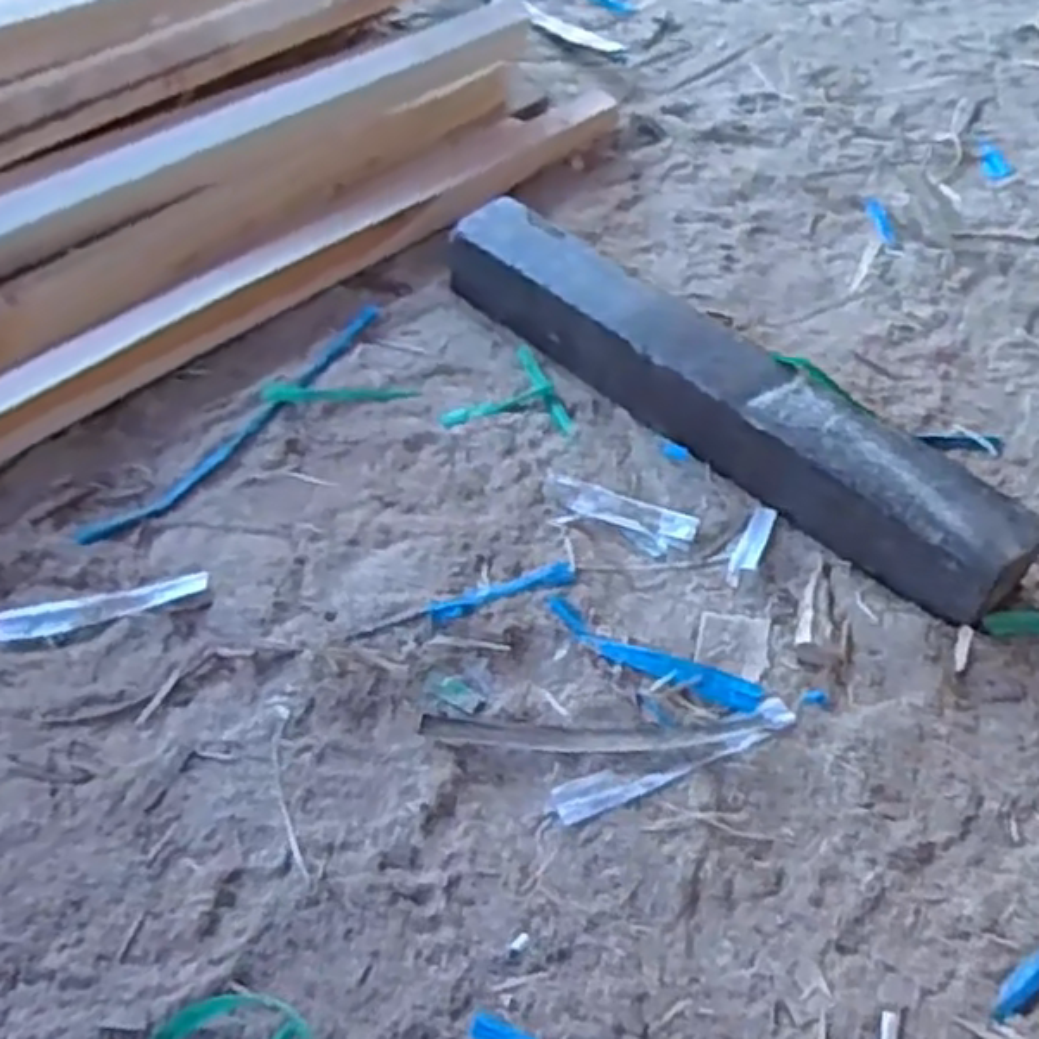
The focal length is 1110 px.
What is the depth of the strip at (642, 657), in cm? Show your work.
Endpoints: (551, 610), (759, 704)
Real size ~ 19.6 cm
Size in the image = sqrt((759 - 551)**2 + (704 - 610)**2) = 228 px
Depth = focal length * real size / size in the image = 1110 * 19.6 / 228 = 95.4 cm
